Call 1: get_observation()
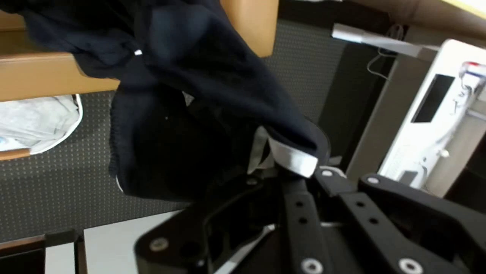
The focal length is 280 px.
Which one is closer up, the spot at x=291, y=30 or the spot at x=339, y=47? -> the spot at x=291, y=30
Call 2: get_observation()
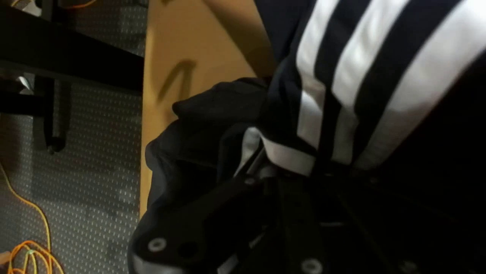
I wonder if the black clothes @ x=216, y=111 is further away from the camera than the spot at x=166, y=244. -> yes
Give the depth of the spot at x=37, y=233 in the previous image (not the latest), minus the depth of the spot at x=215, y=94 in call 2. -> 4.1 feet
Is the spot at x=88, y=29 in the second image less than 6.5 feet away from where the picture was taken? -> yes
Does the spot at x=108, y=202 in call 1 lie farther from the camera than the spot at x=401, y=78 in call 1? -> no
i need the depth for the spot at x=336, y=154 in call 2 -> 0.4 feet
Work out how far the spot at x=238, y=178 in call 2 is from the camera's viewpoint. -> 0.4 feet
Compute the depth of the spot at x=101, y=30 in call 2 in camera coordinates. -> 3.7 feet
